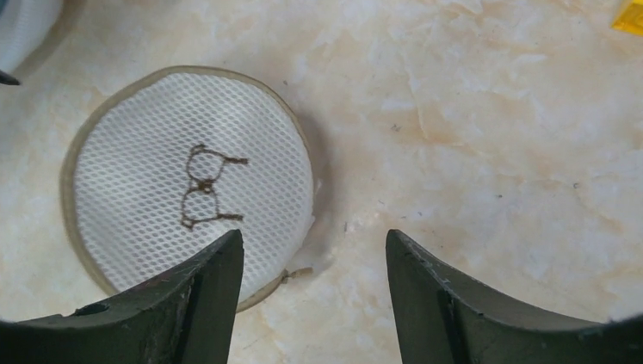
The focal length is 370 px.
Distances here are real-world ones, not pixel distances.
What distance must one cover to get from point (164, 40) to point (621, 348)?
0.395m

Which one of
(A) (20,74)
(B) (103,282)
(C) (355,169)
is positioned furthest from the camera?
(A) (20,74)

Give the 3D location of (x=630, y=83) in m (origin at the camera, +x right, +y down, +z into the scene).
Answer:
(0.201, -0.064, 0.238)

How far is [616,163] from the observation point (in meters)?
0.236

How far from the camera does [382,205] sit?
27.9cm

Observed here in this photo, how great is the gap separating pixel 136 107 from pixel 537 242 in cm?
27.9

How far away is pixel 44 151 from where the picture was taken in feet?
1.274

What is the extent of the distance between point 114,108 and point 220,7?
0.511ft

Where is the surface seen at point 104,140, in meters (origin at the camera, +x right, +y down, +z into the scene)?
(-0.137, -0.026, 0.235)

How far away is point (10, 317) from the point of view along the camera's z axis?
380 millimetres

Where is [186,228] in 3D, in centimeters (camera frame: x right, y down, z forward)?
(-8.5, 2.9, 23.4)

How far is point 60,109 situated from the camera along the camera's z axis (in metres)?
0.387

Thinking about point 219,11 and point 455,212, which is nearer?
point 455,212

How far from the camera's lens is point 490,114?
262 millimetres

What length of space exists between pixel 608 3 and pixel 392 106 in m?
0.157

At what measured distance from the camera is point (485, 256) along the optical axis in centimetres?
25.4

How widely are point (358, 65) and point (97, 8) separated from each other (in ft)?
0.951

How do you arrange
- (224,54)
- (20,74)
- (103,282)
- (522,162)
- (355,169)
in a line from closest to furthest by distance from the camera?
1. (103,282)
2. (522,162)
3. (355,169)
4. (224,54)
5. (20,74)

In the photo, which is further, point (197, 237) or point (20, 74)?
point (20, 74)

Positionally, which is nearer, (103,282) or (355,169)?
(103,282)

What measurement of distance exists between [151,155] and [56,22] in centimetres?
28.6

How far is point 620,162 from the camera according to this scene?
236 millimetres

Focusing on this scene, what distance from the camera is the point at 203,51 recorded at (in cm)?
34.0
